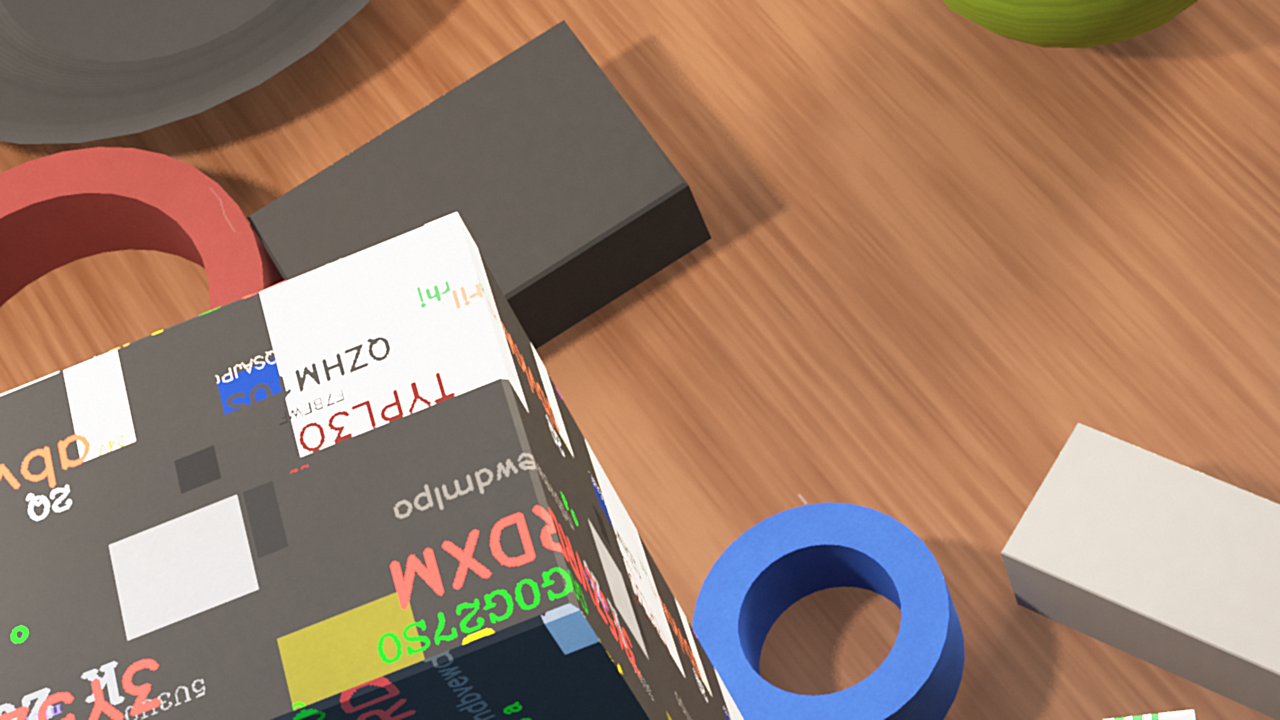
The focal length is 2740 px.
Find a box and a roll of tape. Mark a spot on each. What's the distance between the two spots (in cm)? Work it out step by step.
Box: at (513, 184), depth ≈ 59.5 cm
Roll of tape: at (814, 564), depth ≈ 54.1 cm
Offset in the image plane ≈ 10.0 cm
Depth offset = 59.5 - 54.1 = 5.4 cm
Straight-line distance = √(offset in the image plane² + depth offset²) = √(10.0² + 5.4²) = 11.4 cm
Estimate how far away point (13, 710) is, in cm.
31.0
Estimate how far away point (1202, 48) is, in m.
0.594
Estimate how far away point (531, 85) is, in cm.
60.7
